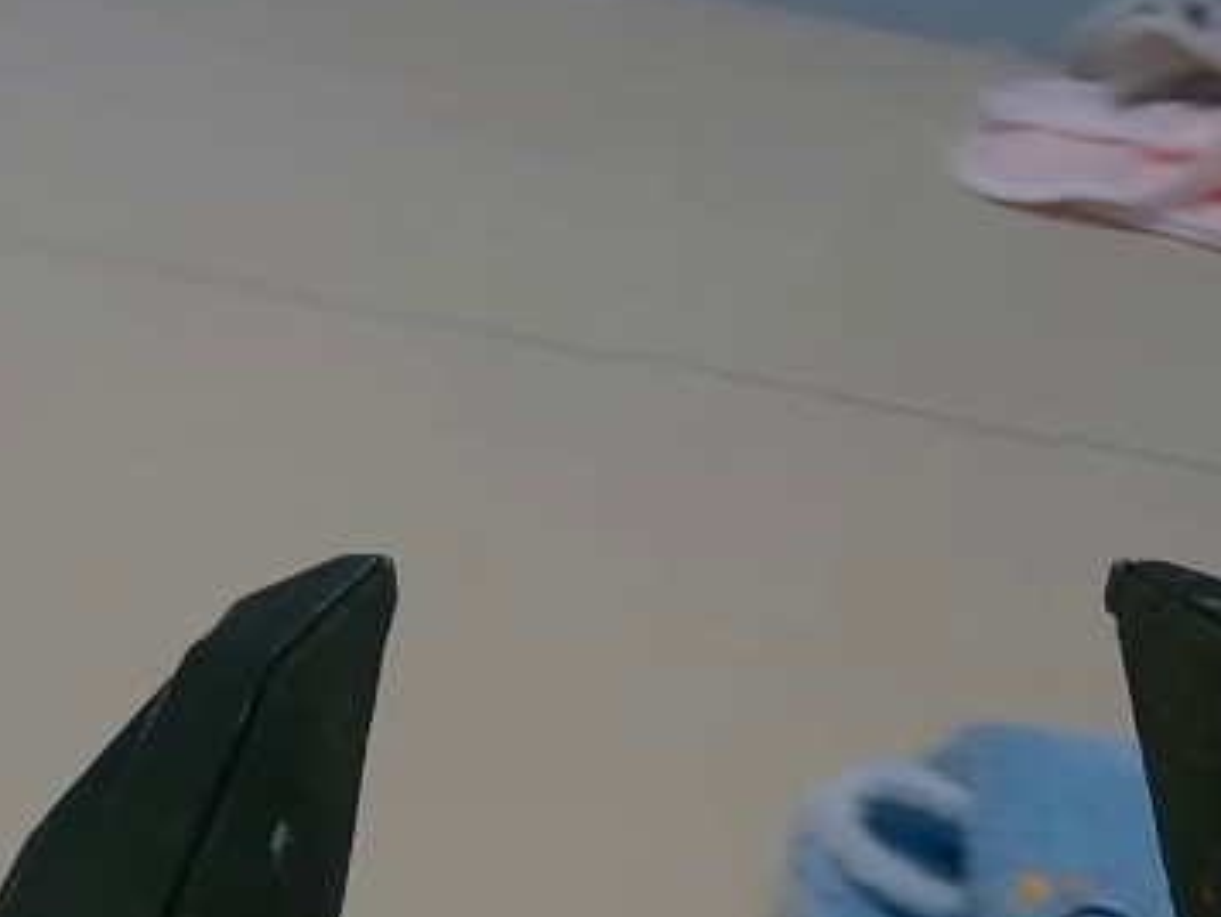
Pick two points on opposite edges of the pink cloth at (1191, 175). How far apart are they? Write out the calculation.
Actual size ≈ 6.5 cm
Opposite edges: (1178, 237), (1207, 107)
Size in pixels = sqrt((1207 - 1178)^2 + (237 - 107)^2) = 133 px
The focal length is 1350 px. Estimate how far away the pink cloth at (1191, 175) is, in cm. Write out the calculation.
Depth = focal length * actual size / size in pixels = 1350 * 6.5 / 133 = 66.0 cm
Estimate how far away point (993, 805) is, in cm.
21.9
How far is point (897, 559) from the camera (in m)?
0.36
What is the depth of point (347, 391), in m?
0.39
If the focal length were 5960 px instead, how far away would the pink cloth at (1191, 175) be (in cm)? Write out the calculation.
Depth = focal length * actual size / size in pixels = 5960 * 6.5 / 133 = 291.3 cm
